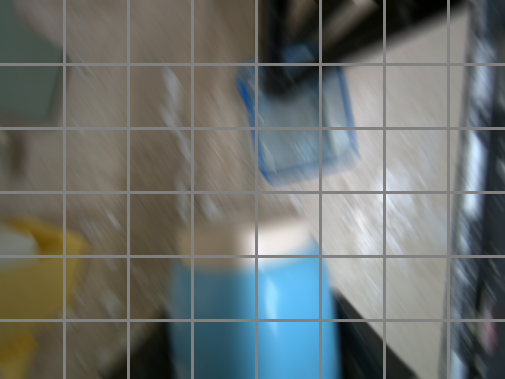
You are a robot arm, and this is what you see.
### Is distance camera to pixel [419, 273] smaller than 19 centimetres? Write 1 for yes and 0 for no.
1

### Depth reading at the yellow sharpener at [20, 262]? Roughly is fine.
11 centimetres.

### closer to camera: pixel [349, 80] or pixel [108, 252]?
Pixel [349, 80].

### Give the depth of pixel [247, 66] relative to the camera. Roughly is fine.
14 centimetres.

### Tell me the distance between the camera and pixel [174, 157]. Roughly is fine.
15 centimetres.

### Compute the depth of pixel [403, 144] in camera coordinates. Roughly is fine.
13 centimetres.

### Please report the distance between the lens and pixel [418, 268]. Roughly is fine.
13 centimetres.

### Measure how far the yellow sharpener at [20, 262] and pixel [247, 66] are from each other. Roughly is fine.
16 centimetres.

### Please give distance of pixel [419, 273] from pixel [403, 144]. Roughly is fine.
8 centimetres.

